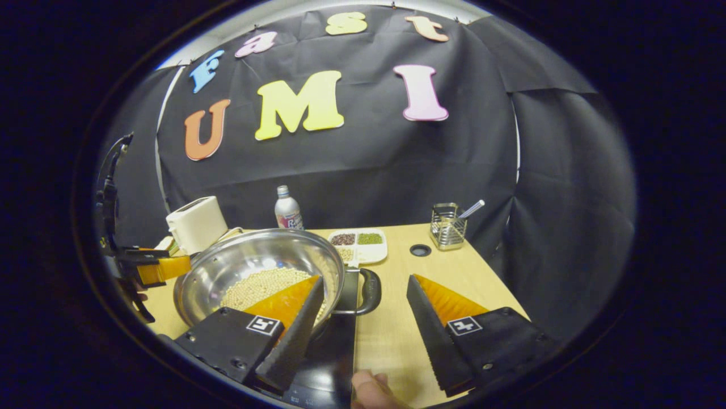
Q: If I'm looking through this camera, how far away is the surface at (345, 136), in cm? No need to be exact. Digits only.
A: 60
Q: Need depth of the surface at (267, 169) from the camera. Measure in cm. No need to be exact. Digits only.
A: 64
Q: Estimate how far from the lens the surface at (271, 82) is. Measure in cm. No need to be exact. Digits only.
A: 50
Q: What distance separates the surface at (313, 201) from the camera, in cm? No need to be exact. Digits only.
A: 69
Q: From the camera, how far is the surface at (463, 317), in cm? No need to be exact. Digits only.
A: 7
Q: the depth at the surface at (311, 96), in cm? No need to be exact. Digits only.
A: 54
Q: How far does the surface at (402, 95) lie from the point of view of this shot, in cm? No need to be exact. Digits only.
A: 52
